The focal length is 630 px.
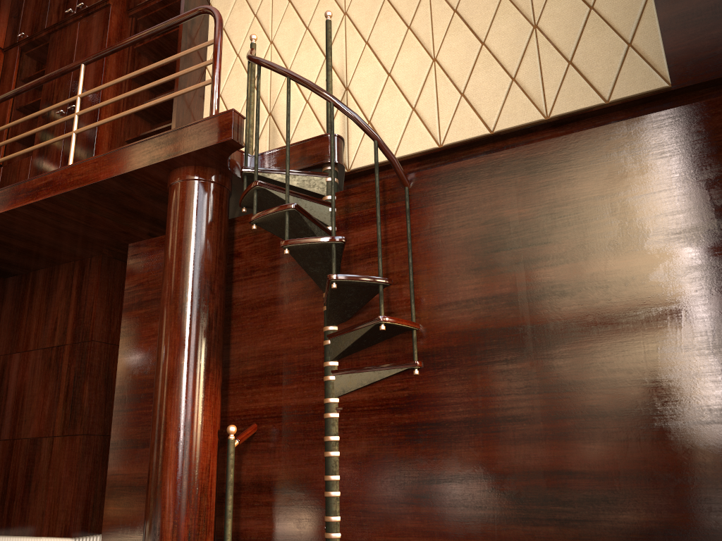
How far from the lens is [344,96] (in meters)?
4.02

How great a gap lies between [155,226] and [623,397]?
2.85 m

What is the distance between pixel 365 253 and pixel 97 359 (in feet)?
7.40

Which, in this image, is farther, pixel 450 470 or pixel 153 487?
pixel 153 487

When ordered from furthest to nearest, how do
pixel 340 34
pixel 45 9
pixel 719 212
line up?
pixel 45 9 → pixel 340 34 → pixel 719 212

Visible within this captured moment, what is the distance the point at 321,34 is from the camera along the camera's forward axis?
14.0 ft

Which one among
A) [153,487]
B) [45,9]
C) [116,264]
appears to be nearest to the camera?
[153,487]

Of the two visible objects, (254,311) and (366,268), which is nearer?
(366,268)

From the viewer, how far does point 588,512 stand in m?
2.25

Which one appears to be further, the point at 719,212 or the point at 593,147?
the point at 593,147

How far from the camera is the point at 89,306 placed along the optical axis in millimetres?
4273

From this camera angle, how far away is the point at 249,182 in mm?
3194

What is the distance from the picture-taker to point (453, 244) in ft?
9.10

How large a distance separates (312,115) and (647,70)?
2005mm

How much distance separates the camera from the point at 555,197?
8.56ft

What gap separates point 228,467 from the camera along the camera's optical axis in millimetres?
2810

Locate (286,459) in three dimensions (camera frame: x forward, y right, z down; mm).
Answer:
(2884, -343, 873)

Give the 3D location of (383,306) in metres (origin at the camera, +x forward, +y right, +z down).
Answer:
(2.85, 0.10, 0.16)

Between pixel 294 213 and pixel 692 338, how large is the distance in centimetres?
164

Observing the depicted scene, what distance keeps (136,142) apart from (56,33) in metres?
2.56

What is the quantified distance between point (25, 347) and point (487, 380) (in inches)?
138

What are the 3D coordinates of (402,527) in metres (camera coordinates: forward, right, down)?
(2.55, 0.17, 1.05)

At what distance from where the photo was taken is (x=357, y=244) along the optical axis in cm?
301
